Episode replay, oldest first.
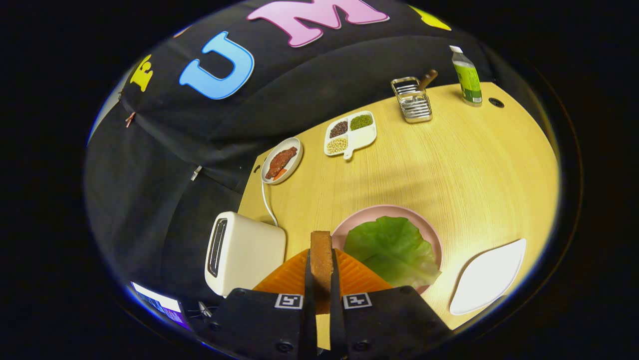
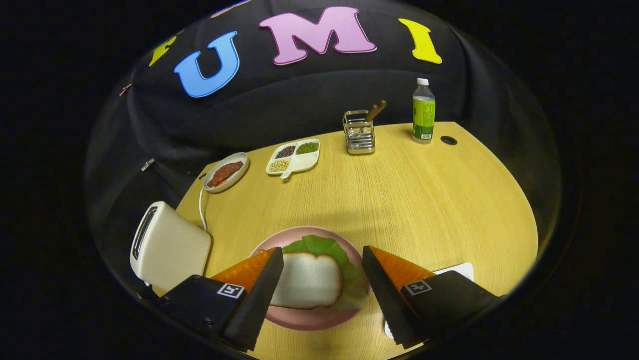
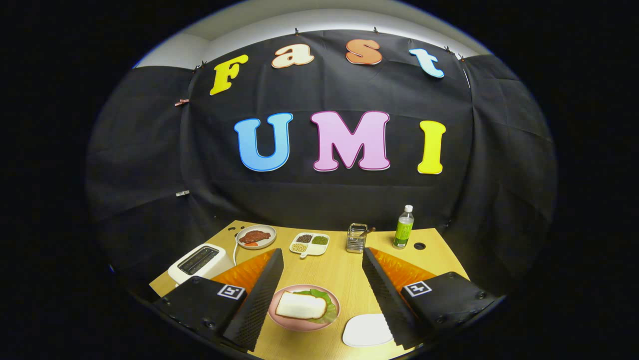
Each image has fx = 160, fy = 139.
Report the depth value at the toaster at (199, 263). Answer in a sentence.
From the viewpoint of this photo, the toaster at (199, 263) is 13 in away.
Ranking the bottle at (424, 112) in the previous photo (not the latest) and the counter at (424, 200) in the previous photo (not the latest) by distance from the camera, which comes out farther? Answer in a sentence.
Of the bottle at (424, 112) in the previous photo (not the latest) and the counter at (424, 200) in the previous photo (not the latest), the camera is farther from the bottle.
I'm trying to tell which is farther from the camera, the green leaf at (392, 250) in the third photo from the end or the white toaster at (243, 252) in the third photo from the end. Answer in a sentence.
For the green leaf at (392, 250) in the third photo from the end versus the white toaster at (243, 252) in the third photo from the end, the deeper object is the white toaster.
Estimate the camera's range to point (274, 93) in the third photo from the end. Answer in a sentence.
Point (274, 93) in the third photo from the end has a depth from the camera of 19 in.
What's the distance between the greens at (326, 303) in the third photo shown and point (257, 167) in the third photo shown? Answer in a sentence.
Point (257, 167) in the third photo shown lies at a distance from the greens at (326, 303) in the third photo shown of about 30 in.
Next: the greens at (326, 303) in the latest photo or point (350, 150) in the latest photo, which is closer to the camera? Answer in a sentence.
The nearer to the camera, of the greens at (326, 303) in the latest photo and point (350, 150) in the latest photo, is the greens at (326, 303) in the latest photo.
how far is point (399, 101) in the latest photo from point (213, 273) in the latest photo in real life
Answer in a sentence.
The 3D distance between point (213, 273) in the latest photo and point (399, 101) in the latest photo comes to 40 in.
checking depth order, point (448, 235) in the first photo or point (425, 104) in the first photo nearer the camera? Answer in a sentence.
Of point (425, 104) in the first photo and point (448, 235) in the first photo, the one nearer the lens is point (448, 235) in the first photo.
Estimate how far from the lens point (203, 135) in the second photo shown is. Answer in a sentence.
Point (203, 135) in the second photo shown lies at roughly 23 in from the camera.
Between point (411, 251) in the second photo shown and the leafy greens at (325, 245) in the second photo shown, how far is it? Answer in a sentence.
Between the leafy greens at (325, 245) in the second photo shown and point (411, 251) in the second photo shown, the distance is 5 in.
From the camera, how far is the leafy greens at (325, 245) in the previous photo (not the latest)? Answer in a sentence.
The z-distance from the camera to the leafy greens at (325, 245) in the previous photo (not the latest) is 9 in.
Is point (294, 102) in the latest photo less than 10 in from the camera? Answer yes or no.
no
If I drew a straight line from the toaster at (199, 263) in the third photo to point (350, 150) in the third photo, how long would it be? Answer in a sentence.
The 3D distance between the toaster at (199, 263) in the third photo and point (350, 150) in the third photo comes to 30 in.
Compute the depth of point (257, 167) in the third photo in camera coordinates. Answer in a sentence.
Relative to the camera, point (257, 167) in the third photo sits at a depth of 32 in.
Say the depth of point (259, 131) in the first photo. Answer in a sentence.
Point (259, 131) in the first photo has a depth from the camera of 26 in.
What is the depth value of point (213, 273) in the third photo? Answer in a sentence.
From where the picture was taken, point (213, 273) in the third photo is about 12 in away.
